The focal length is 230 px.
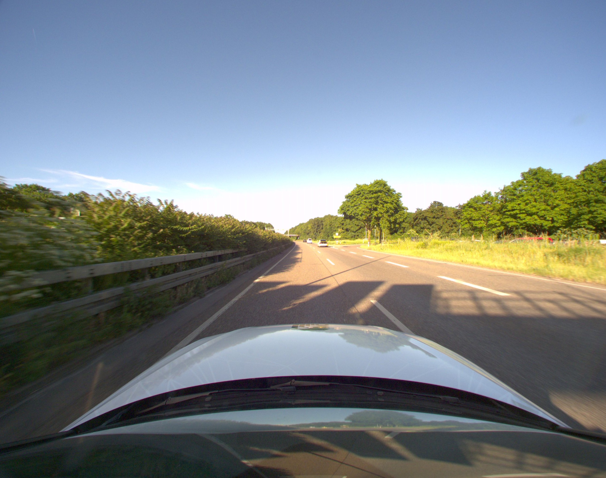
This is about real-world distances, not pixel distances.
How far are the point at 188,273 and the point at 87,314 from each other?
9.33 feet

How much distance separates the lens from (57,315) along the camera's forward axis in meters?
2.94

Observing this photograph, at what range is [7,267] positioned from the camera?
2.71 metres

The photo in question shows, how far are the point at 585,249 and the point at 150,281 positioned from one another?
61.2 ft

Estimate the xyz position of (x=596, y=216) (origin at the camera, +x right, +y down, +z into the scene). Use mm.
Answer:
(34757, -2570, 27289)

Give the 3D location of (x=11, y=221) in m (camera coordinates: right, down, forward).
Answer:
(-3.44, -0.18, 2.63)

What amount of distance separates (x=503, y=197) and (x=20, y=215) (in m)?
62.7

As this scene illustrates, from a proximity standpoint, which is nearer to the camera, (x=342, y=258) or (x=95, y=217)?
(x=95, y=217)

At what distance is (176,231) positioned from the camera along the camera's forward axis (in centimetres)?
688

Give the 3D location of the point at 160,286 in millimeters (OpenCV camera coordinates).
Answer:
(-2720, 891, 4204)

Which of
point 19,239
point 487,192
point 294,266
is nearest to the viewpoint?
point 19,239

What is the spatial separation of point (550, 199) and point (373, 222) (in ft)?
84.5

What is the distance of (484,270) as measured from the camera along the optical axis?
10.6 meters

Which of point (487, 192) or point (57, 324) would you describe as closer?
point (57, 324)

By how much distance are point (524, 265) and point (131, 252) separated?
1557 centimetres

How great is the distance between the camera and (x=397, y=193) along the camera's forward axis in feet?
145

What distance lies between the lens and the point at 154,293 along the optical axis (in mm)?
4301

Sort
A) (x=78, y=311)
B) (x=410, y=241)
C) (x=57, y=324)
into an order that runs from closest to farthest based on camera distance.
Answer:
(x=57, y=324), (x=78, y=311), (x=410, y=241)

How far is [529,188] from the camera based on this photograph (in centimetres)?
3605

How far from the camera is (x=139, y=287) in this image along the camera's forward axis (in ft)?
14.0

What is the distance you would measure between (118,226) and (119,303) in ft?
7.88

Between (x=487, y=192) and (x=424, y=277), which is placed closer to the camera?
(x=424, y=277)

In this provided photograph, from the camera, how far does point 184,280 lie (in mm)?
5843
